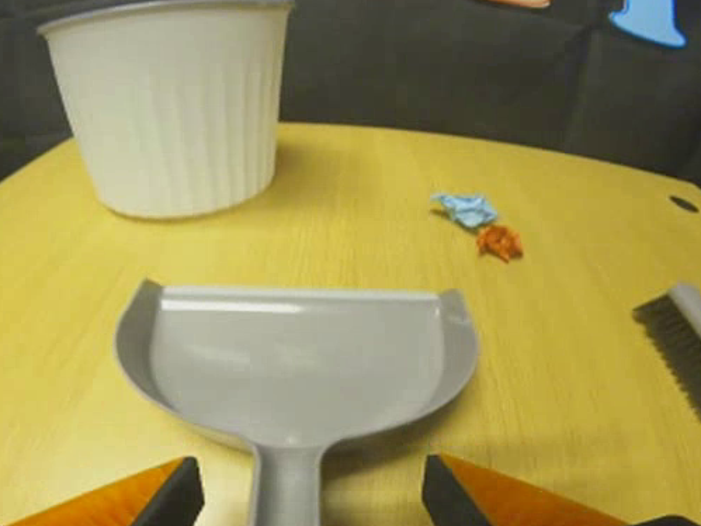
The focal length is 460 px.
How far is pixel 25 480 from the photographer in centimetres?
15.2

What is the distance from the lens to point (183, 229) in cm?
35.8

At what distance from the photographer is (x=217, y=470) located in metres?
0.179

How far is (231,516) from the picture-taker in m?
0.159

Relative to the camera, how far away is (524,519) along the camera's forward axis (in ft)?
0.300

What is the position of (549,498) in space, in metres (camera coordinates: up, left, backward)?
(-0.073, -0.058, -0.101)

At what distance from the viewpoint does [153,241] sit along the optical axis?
34.0 cm

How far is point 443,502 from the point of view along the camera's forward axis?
0.406 ft

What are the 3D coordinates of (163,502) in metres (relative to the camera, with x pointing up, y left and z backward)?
(-0.075, 0.051, -0.100)

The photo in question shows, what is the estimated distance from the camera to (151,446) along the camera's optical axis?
0.185 m
